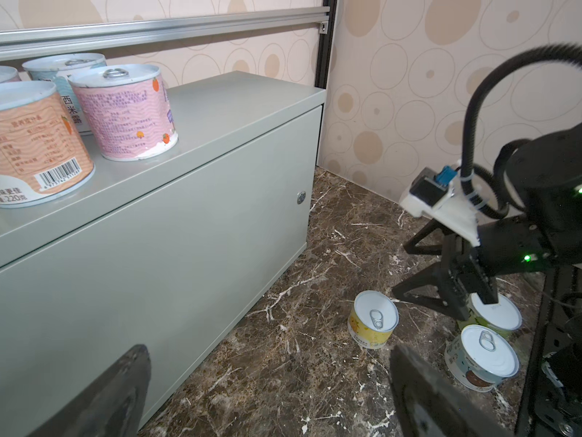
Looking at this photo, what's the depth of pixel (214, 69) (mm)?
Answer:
It's roughly 562 mm from the lens.
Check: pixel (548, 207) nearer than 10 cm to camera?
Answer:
Nope
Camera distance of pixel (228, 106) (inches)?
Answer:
13.0 in from the camera.
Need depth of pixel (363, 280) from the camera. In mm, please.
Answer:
Around 569 mm.
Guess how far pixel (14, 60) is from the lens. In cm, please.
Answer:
I'd estimate 31.6 cm.
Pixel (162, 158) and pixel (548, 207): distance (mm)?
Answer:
Around 338 mm, point to point.
